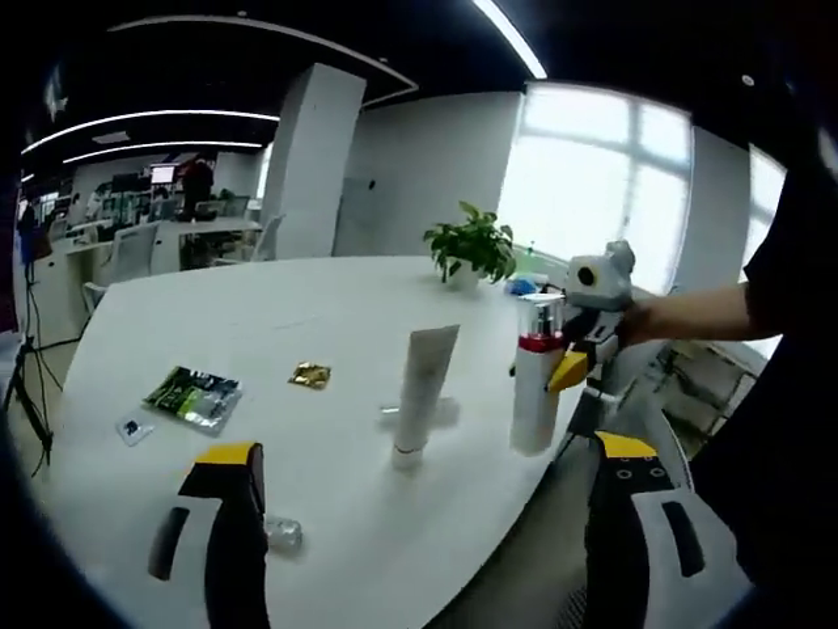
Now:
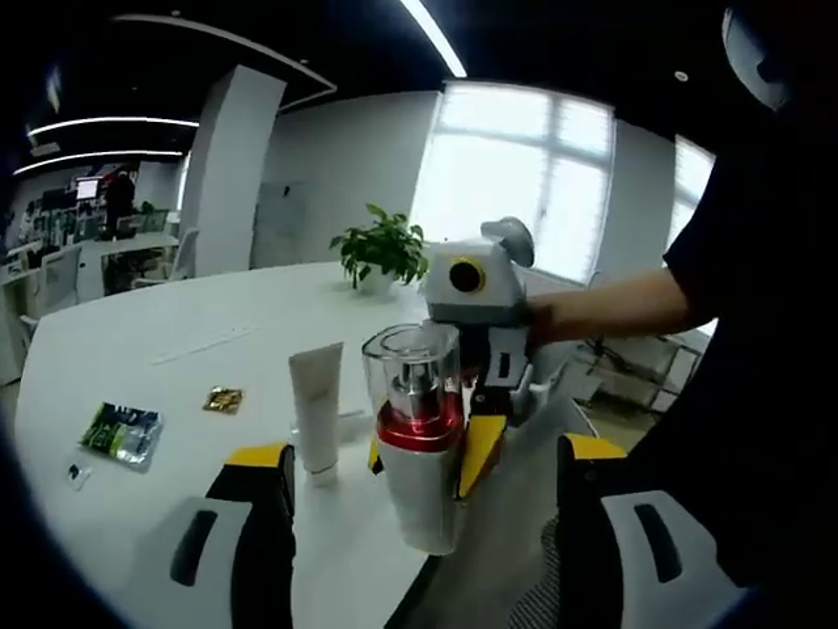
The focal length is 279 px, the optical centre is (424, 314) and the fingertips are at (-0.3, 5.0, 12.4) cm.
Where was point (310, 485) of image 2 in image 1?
[393, 465]
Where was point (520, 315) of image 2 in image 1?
[623, 306]
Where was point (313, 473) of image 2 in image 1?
[402, 453]
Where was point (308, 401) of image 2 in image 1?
[420, 377]
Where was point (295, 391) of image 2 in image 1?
[408, 365]
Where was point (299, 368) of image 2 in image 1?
[416, 344]
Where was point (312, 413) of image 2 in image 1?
[419, 391]
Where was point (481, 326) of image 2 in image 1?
[596, 310]
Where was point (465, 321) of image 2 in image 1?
[587, 305]
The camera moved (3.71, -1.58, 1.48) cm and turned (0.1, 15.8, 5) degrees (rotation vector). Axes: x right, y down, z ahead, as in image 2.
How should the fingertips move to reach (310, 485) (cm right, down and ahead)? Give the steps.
Same point in image 1: (393, 465)
Lens distortion: too large to triangulate
Depth by eye ≈ 27.6 cm
Right of the camera ≈ -14.1 cm
Down from the camera ≈ 21.2 cm
Offset = (right, down, depth) - fingertips = (-14.1, 21.2, 27.6) - (-0.3, 5.0, 12.4) = (-13.8, 16.2, 15.2) cm
Between the fingers? no
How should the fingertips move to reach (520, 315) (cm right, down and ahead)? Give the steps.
Same point in image 1: (623, 306)
Lens distortion: too large to triangulate
Depth by eye ≈ 20.0 cm
Right of the camera ≈ 7.2 cm
Down from the camera ≈ 0.1 cm
Offset = (right, down, depth) - fingertips = (7.2, 0.1, 20.0) - (-0.3, 5.0, 12.4) = (7.5, -4.9, 7.6) cm
Between the fingers? no
